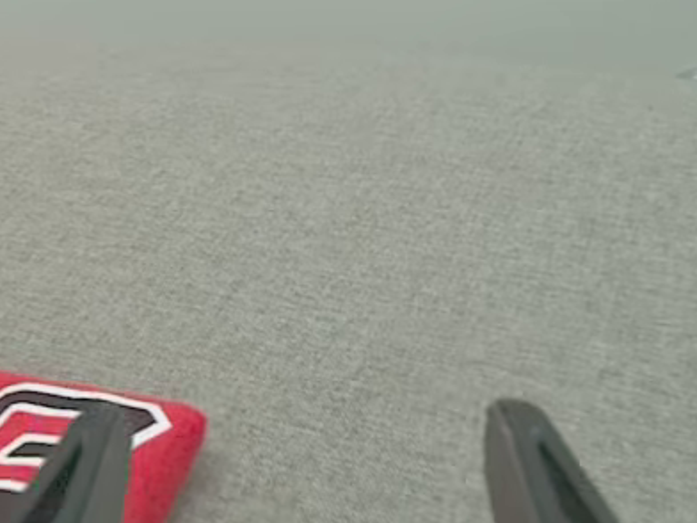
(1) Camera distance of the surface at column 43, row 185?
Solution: 28.8 cm.
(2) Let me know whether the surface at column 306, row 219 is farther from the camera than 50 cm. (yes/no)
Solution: No.
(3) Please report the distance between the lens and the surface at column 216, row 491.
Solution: 17.8 cm.
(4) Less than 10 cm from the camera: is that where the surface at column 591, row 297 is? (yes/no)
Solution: No.
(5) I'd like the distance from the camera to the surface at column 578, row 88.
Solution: 34.3 cm.
